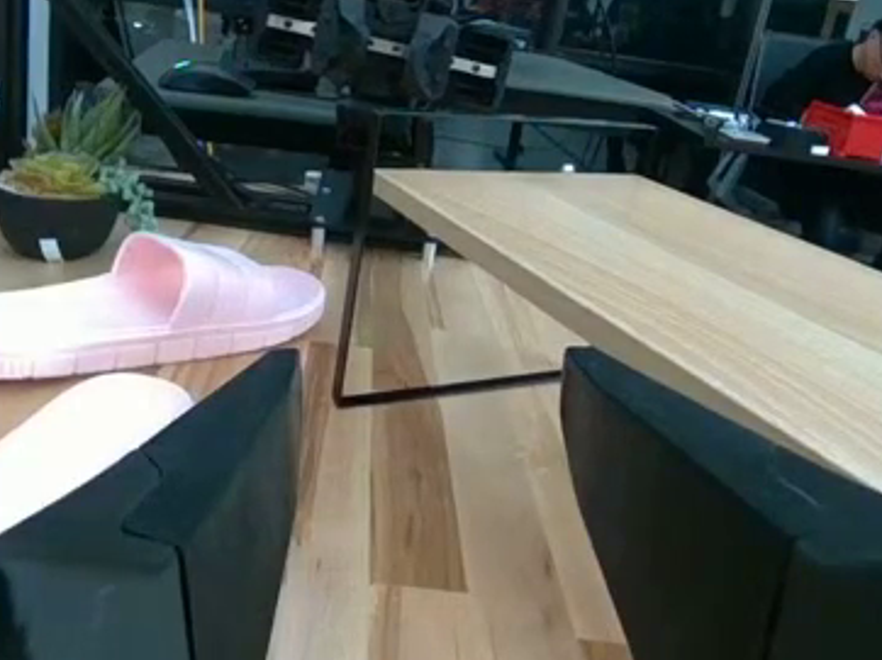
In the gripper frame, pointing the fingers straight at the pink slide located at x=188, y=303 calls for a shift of 12.2cm to the left and 14.9cm down.
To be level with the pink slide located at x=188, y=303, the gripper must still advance 35.1cm.
